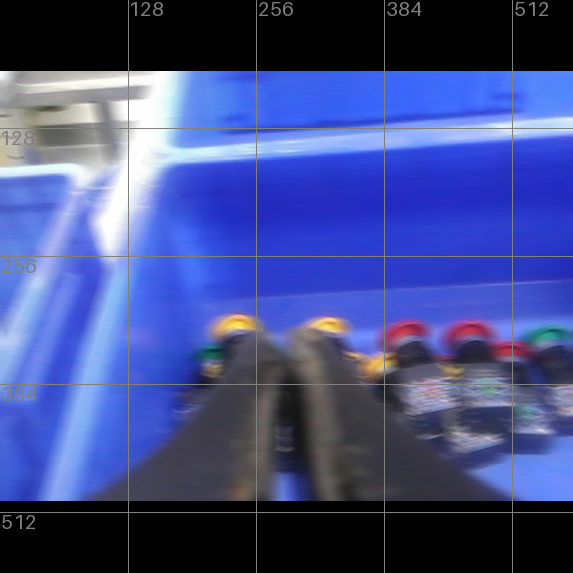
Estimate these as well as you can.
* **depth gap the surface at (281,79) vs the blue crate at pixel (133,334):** 37.6cm.
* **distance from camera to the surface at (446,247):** 53.4cm.
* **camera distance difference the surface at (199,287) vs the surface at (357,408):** 46.5cm.
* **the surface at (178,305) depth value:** 49.9cm.
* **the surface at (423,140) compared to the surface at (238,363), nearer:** The surface at (238,363).
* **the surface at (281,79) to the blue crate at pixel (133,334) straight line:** 48.6cm.
